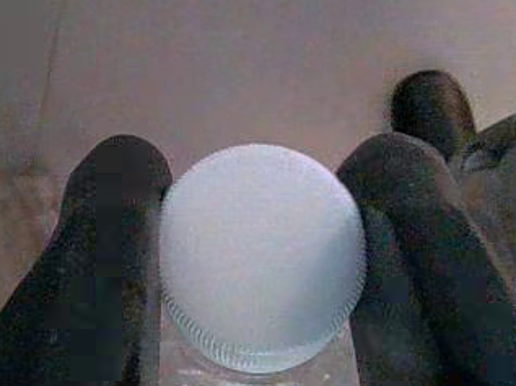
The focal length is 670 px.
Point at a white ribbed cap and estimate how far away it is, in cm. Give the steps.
Position in the image: (262, 253)
Opposite edges: (262, 145), (262, 372)
Size in the image = 372 - 145 = 227 px
Real size ≈ 2.9 cm
Depth = focal length × real size / size in the image = 670 × 2.9 / 227 = 8.6 cm
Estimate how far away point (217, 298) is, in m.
0.082
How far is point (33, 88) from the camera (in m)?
0.666
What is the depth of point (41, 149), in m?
0.672
